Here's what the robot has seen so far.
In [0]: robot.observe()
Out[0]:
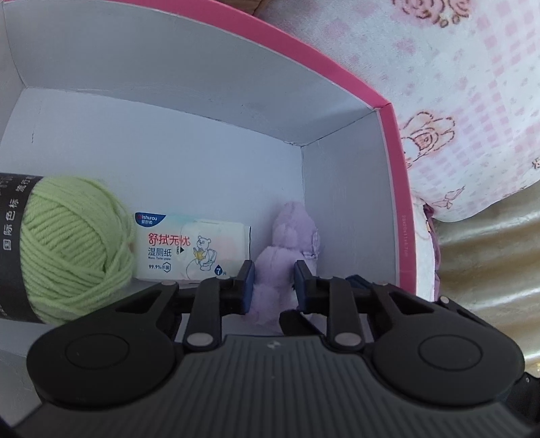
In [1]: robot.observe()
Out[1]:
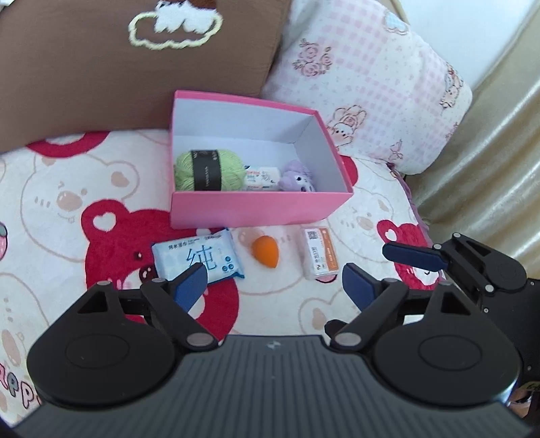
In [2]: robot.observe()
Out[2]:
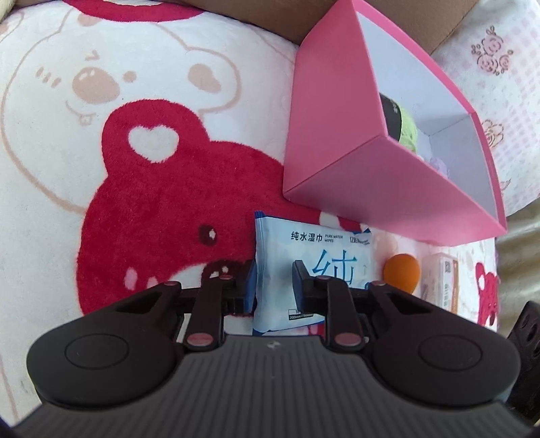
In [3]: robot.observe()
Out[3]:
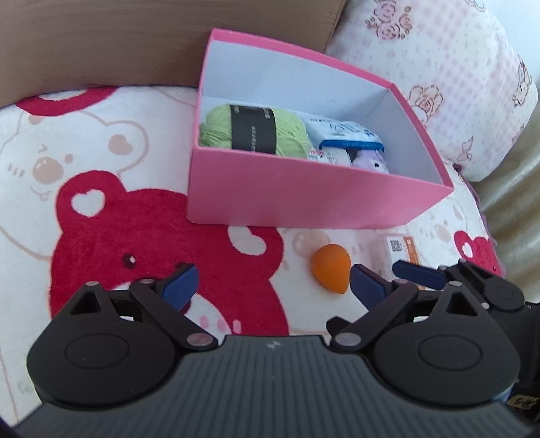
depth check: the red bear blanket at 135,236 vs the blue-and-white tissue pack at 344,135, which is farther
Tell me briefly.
The blue-and-white tissue pack.

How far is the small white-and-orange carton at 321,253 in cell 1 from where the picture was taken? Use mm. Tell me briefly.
Maybe 416 mm.

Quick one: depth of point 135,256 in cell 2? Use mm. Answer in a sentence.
The depth is 139 mm.

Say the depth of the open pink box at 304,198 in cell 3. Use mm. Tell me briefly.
Roughly 218 mm.

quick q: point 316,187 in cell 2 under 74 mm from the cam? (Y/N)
N.

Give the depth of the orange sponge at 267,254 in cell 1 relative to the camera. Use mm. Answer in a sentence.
The orange sponge at 267,254 in cell 1 sits about 388 mm away.

